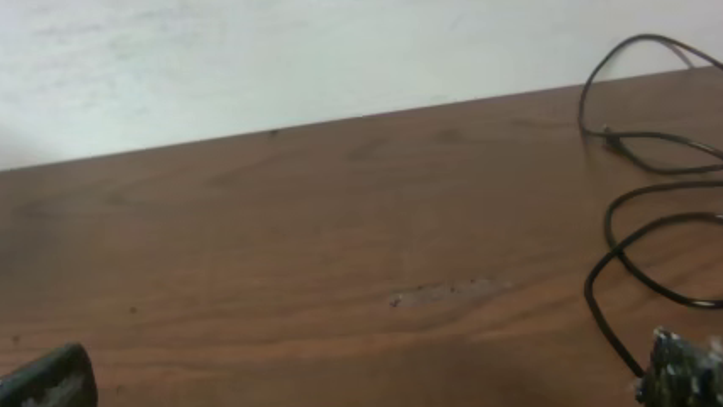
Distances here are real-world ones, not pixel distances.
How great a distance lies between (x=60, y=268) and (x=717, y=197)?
51.2 centimetres

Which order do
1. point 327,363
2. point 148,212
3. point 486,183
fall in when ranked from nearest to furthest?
point 327,363
point 486,183
point 148,212

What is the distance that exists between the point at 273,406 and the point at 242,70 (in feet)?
1.274

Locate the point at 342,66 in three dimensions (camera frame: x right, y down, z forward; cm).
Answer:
(-2.0, -14.6, 59.0)

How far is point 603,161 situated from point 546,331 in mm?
210

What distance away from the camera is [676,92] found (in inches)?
22.27

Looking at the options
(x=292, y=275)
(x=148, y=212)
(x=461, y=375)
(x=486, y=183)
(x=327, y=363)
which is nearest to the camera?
(x=461, y=375)

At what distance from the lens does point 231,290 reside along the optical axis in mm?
390

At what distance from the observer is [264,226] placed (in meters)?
0.454

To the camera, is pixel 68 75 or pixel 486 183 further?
pixel 68 75

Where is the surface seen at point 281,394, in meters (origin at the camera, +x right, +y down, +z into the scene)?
(-0.045, 0.106, 0.307)

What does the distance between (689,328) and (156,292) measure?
346mm

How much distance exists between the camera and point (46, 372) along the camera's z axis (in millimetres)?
82

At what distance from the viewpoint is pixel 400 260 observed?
39.3 cm

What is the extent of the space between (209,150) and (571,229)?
0.384 metres

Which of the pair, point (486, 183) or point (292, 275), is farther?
point (486, 183)

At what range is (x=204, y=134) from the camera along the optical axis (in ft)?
2.036

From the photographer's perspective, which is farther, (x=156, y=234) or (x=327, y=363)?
(x=156, y=234)

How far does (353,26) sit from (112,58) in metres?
0.254

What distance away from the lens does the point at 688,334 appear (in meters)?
0.303

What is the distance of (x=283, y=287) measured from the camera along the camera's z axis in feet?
1.261

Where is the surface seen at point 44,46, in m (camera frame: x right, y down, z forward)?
(-0.327, -0.162, 0.560)

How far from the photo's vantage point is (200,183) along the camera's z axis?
0.535 meters
